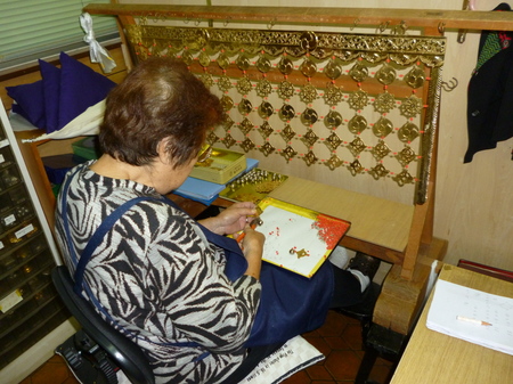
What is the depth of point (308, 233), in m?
1.272
